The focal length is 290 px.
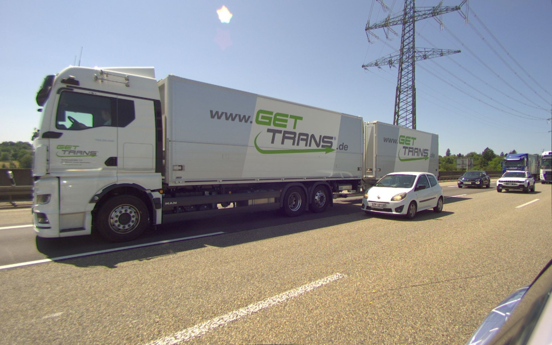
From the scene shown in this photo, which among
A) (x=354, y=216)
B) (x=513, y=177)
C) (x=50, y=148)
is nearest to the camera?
(x=50, y=148)

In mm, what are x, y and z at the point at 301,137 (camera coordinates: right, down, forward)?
(965, -1005, 9457)

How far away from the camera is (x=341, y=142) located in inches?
427

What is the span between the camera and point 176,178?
6.67 metres

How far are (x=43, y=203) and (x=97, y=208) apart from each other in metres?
0.95

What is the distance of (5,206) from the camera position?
10382 millimetres

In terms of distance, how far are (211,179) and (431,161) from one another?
14.0 m

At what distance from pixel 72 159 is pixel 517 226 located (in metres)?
10.8

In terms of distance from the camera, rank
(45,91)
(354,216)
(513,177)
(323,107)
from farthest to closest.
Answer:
(513,177), (323,107), (354,216), (45,91)

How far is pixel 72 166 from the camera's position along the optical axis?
17.9ft

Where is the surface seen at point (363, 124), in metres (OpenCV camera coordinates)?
(4.17, -1.97, 13.01)

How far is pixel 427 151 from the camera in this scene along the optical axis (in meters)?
15.9

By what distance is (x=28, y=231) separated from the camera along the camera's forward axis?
22.7 ft

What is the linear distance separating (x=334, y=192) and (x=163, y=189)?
6600 millimetres

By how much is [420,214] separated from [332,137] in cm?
396

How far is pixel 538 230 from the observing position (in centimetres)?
717

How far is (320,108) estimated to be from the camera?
32.9ft

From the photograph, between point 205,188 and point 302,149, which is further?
point 302,149

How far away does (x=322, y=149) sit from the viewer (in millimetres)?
10194

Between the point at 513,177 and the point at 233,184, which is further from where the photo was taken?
the point at 513,177

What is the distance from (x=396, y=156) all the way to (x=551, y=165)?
111 ft

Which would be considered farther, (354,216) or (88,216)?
(354,216)

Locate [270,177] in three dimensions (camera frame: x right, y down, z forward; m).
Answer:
(-0.05, 0.24, 8.52)
